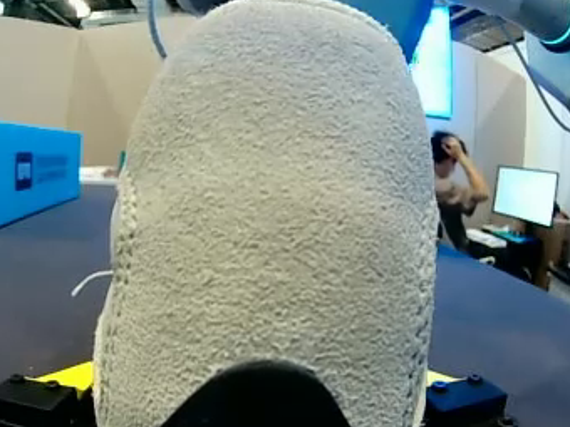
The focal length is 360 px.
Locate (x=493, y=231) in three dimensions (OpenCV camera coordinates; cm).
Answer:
(147.9, 11.6, 219.3)

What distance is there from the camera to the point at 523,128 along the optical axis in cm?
254.9

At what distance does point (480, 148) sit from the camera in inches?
94.02

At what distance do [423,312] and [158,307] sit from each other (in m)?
0.050

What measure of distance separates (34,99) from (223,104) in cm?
279.8

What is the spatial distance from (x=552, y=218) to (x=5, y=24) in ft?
13.111

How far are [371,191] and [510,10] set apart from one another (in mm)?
556

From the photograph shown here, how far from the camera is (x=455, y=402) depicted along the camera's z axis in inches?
2.66

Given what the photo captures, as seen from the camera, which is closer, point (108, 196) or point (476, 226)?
point (108, 196)

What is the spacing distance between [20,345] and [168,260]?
0.511 feet

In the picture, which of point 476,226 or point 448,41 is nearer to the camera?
point 448,41

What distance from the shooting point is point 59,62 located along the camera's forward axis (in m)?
2.133

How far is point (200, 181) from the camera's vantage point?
6.1cm

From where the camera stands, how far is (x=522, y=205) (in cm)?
215.7

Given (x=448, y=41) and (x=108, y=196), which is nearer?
(x=108, y=196)

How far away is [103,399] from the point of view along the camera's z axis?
0.057 m

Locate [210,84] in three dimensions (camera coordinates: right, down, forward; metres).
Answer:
(-0.014, -0.025, 0.065)

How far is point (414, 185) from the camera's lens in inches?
2.74

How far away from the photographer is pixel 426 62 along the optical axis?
5.455ft

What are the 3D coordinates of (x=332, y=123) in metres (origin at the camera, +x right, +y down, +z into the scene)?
(0.009, -0.017, 0.066)

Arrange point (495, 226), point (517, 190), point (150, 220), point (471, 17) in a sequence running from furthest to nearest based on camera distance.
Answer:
point (471, 17), point (495, 226), point (517, 190), point (150, 220)

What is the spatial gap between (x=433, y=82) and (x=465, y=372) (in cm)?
181.6

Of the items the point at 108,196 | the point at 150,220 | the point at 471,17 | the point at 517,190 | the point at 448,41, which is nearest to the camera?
the point at 150,220
